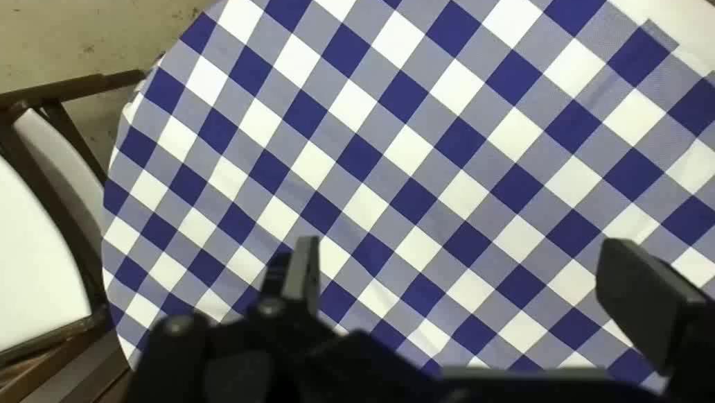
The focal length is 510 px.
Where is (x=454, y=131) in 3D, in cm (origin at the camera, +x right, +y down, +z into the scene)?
(10.9, -7.9, 57.0)

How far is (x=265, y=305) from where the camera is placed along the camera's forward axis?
115 mm

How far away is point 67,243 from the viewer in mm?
1034

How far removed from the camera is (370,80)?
0.575 m

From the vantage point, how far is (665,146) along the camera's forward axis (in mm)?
521

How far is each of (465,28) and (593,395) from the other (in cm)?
49.6

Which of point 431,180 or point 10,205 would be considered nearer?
point 431,180

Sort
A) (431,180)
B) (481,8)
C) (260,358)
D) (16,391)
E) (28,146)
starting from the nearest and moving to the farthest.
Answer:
(260,358)
(481,8)
(431,180)
(16,391)
(28,146)

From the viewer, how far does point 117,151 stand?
691 mm

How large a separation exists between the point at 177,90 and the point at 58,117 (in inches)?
30.67

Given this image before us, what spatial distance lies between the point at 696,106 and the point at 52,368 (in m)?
1.170

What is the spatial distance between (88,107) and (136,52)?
0.257m

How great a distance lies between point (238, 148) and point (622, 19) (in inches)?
17.69

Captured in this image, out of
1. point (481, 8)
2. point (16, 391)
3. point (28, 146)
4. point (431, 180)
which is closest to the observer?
point (481, 8)

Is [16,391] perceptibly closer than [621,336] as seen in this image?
No

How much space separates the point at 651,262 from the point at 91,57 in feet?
5.843

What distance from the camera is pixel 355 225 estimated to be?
2.099 ft

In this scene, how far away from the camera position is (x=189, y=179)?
2.221 ft

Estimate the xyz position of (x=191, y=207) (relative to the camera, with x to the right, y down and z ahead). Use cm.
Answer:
(-22.5, 0.8, 69.1)

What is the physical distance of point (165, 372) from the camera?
0.310 ft

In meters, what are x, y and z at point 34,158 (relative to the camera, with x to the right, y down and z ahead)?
(-0.711, -0.095, 1.127)

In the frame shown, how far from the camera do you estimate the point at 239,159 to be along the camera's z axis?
0.649m

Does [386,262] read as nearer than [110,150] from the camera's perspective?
Yes
